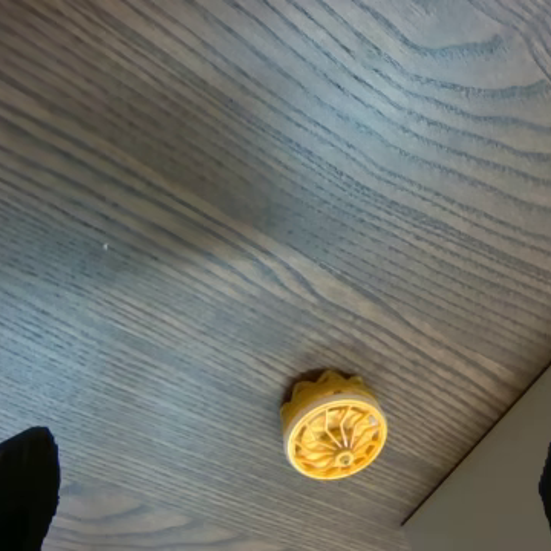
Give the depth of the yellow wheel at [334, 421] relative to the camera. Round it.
Looks like 24 centimetres.

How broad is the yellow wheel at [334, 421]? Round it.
5 centimetres, roughly.

